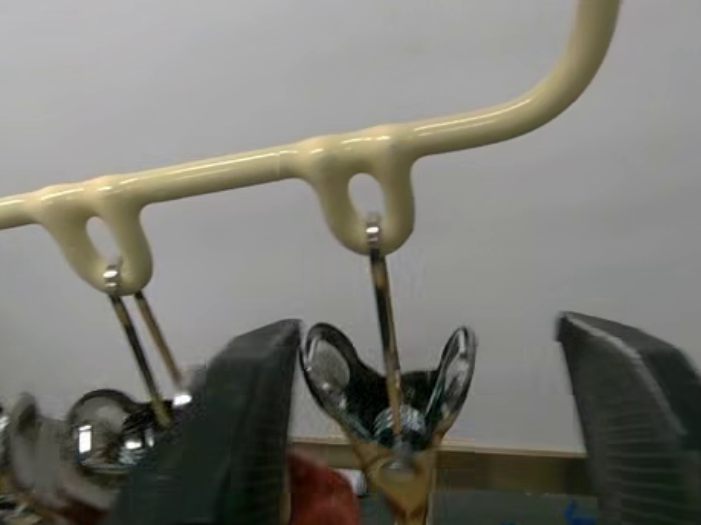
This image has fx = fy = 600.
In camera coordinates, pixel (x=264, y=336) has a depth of 9.7 centimetres.
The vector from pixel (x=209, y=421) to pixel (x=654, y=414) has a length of 5.3 centimetres.
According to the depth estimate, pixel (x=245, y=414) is 7.2 centimetres from the camera.
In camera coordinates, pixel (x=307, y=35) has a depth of 65.5 centimetres.
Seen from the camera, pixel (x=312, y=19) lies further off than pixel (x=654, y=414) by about 57.6 centimetres.
